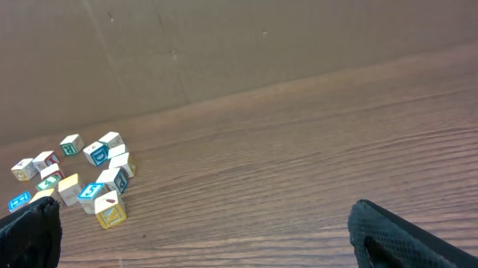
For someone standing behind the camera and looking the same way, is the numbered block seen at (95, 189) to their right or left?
left
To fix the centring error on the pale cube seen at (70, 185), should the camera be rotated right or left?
left
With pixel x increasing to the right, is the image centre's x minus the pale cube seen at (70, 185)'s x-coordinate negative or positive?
positive
